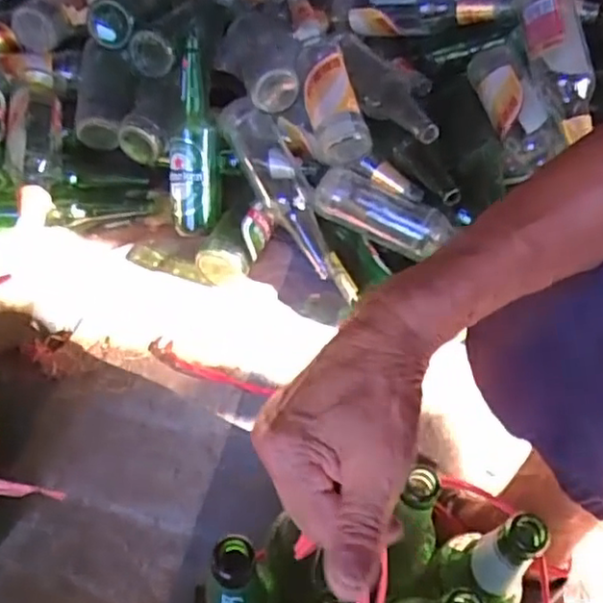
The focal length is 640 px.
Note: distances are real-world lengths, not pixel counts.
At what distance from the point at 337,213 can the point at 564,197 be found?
506 millimetres

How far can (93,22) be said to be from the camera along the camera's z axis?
0.823 meters

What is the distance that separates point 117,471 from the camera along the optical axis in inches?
27.40

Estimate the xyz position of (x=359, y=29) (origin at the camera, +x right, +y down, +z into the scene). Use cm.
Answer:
(8.1, -38.0, 88.8)

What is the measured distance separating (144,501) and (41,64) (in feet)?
2.131

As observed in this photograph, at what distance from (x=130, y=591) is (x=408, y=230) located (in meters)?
0.505

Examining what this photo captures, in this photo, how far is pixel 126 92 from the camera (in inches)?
37.73

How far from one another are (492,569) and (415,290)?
250mm

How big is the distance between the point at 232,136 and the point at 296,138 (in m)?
0.089

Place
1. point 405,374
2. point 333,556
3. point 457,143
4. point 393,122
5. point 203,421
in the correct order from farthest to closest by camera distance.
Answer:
point 457,143, point 393,122, point 203,421, point 405,374, point 333,556

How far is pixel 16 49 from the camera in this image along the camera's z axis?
952 millimetres

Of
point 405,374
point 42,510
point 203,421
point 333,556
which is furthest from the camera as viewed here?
point 203,421

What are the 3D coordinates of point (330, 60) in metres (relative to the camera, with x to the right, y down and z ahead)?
(0.036, -0.301, 0.794)

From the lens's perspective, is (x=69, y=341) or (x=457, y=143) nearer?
(x=69, y=341)

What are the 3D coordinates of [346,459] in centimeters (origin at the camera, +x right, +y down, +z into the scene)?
(2.0, 7.0, 28.8)

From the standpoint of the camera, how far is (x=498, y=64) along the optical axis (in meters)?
0.836

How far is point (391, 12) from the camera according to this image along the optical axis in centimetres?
91.4

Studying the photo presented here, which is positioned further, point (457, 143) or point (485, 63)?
point (457, 143)

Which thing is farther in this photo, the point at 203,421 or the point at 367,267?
the point at 367,267

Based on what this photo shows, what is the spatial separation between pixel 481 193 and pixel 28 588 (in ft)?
2.203

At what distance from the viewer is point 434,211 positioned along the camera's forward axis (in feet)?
2.585

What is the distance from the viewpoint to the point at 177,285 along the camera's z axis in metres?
0.856

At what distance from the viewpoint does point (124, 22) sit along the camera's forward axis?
827mm
